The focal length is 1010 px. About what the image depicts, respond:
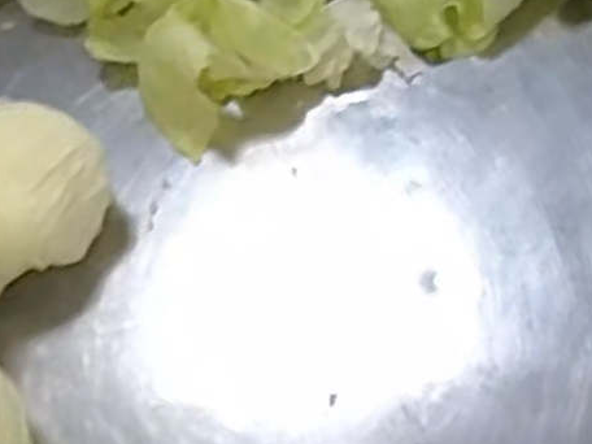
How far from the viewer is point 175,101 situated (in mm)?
729

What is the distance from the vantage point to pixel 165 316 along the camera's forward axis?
2.212ft

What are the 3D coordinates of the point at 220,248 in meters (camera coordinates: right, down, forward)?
(-0.049, 0.018, 0.695)

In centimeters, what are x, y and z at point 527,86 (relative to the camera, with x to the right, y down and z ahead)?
(17.2, -10.1, 73.2)

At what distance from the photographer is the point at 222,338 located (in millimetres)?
657

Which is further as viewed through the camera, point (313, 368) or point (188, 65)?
point (188, 65)

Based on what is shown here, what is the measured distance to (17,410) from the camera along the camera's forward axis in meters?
0.605

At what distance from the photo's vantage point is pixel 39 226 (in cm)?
65.2

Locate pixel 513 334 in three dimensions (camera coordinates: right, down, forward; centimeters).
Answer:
(13.7, 7.1, 62.5)

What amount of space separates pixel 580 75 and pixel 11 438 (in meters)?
0.451

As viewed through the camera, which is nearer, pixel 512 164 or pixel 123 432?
pixel 123 432

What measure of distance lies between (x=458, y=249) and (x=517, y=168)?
0.256ft

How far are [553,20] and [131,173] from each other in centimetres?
34.1

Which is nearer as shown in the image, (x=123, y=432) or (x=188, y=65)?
(x=123, y=432)

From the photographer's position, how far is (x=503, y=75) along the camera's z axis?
29.13 inches

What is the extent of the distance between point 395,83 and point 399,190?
0.315 ft

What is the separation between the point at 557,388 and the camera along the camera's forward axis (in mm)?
600

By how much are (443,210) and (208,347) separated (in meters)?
0.179

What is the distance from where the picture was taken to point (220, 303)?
67.1 cm

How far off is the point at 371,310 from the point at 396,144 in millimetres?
132

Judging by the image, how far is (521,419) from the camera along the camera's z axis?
593 mm
